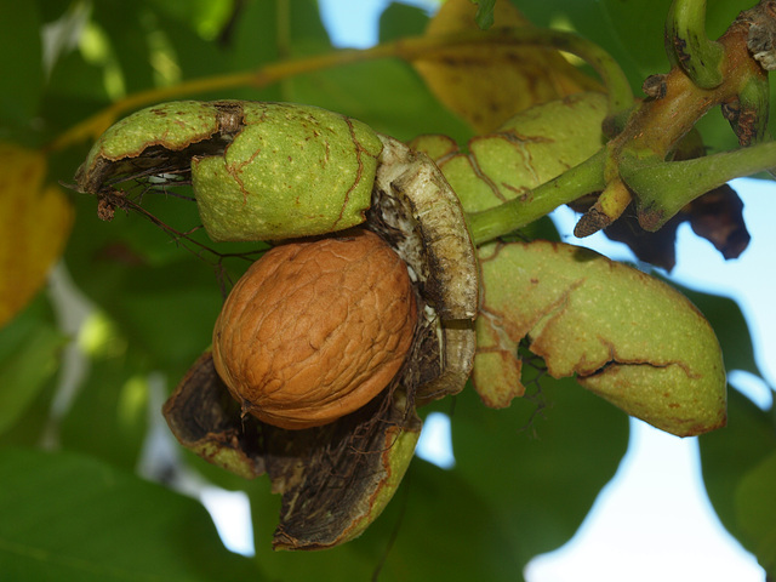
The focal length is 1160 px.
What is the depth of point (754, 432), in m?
0.234
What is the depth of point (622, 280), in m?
0.183
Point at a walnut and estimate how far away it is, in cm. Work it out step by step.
Position in the image: (315, 329)
Edge pixels: (233, 394), (400, 258)
Span in the image = √((400 − 233)² + (394 − 258)²) = 215 px
Real span ≈ 3.3 cm
Depth = focal length × real span / span in the image = 1160 × 3.3 / 215 = 17.8 cm
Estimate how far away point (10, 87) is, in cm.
26.2
